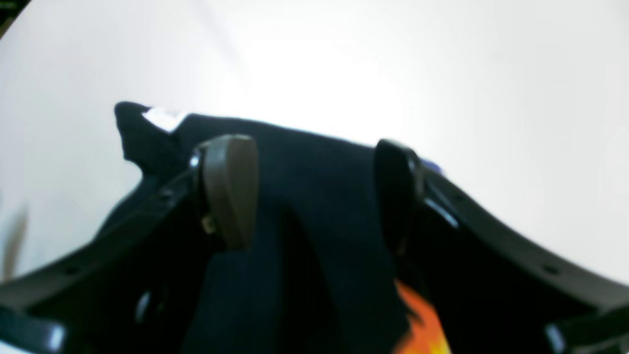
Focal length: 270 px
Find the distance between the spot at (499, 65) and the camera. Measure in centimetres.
Its depth is about 23.6 centimetres.
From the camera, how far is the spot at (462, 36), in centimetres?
The camera is 24.8 centimetres from the spot at (462, 36).
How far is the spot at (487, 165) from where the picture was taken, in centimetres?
About 21.7 centimetres.
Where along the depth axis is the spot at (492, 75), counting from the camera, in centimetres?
It's about 23.5 centimetres away.
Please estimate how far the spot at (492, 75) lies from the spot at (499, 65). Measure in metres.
Roughly 0.012 metres in a straight line.
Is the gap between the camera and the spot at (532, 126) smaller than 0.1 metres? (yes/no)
No.
